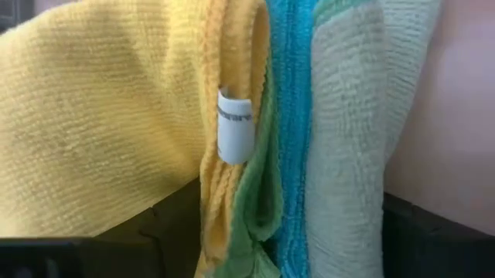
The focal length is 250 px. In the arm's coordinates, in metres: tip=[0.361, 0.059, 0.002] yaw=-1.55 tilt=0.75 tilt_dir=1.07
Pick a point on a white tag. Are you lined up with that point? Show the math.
White tag: pixel (234, 127)
Spot straight below the gripper: (272, 182)
Gap right in the image ≈ 0.012 m, after correcting for the viewing angle (in raw pixels, the point is left of the landing spot)
Gap up in the image ≈ 0.023 m
Image right, in the arm's axes = (cos(yaw), sin(yaw)) = (cos(-1.55), sin(-1.55)) = (0.021, -1.000)
Image up, in the arm's axes = (-sin(yaw), cos(yaw)) = (1.000, 0.021)
Move = gap right × image right + gap up × image up = 0.012 × (0.021, -1.000) + 0.023 × (1.000, 0.021) = (0.023, -0.012) m
New position = tip + move = (0.361, 0.059) + (0.023, -0.012) = (0.384, 0.047) m
Distance to move = √(0.023² + (-0.012)²) = 0.026 m
Lined up (within 0.02 m)? 0.026 ≥ 0.02, so no
